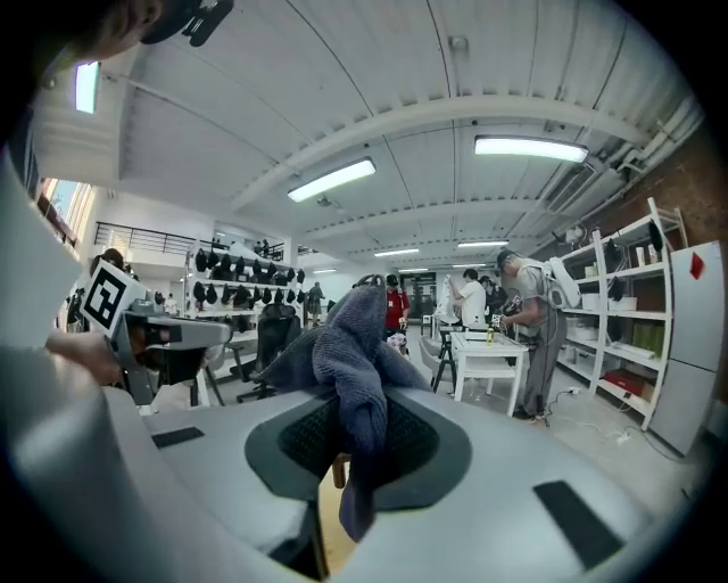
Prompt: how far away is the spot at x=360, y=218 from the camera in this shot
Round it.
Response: 350 cm

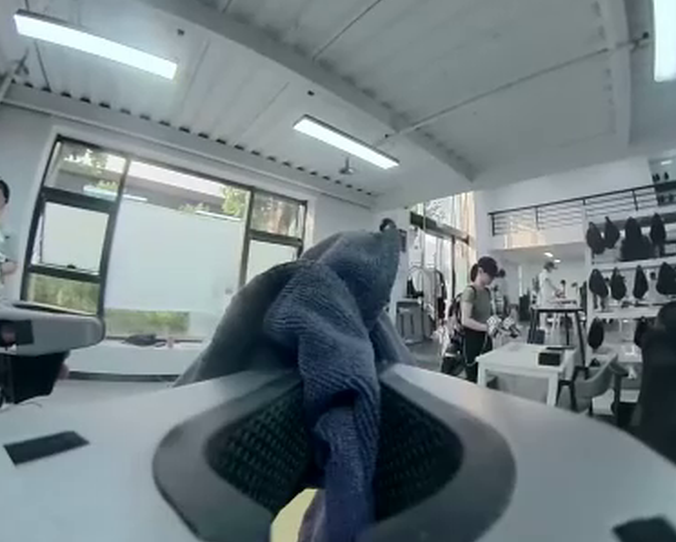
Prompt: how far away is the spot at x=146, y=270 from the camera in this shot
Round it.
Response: 302 cm

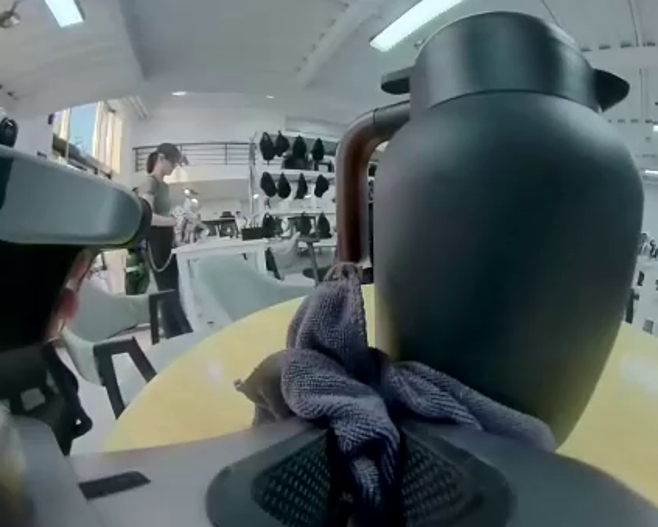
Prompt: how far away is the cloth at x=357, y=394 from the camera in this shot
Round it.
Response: 8 cm

